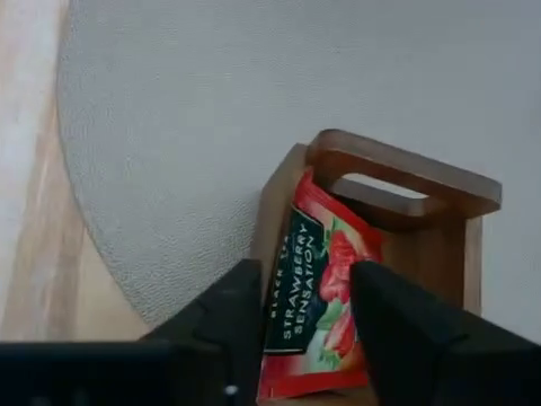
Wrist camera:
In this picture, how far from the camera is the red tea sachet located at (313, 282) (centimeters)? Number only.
11.0
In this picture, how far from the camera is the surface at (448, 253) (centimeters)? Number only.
13.5
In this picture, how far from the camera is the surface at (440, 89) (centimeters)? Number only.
22.3
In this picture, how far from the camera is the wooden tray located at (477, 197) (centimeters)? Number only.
12.2
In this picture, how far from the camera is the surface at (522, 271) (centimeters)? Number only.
20.0
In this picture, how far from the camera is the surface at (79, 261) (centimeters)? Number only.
14.5
